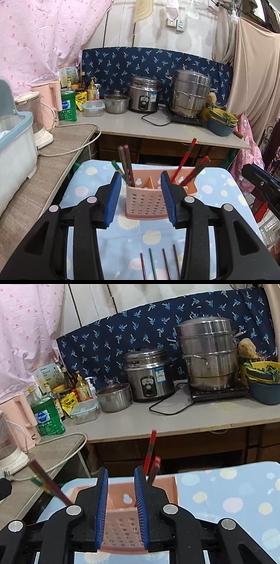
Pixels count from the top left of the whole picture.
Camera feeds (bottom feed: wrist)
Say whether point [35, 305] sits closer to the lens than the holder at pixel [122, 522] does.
No

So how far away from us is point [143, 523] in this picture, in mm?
75 millimeters

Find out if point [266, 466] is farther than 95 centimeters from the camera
No

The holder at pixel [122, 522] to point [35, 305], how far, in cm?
123.8 centimeters

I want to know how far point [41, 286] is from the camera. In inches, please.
34.9 inches

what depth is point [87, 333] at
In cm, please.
112.8 centimeters

